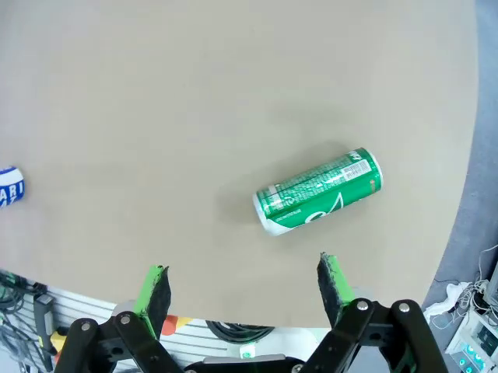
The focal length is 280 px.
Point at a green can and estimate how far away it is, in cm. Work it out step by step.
Location: (296, 201)
Edge pixels: (309, 169), (328, 213)
Size in the image = √((328 - 309)² + (213 - 169)²) = 48 px
Physical size ≈ 5.0 cm
Distance from the camera = focal length × physical size / size in the image = 280 × 5.0 / 48 = 29.2 cm
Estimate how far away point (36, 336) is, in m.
0.513
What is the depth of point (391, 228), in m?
0.341
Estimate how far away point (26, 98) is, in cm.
28.1
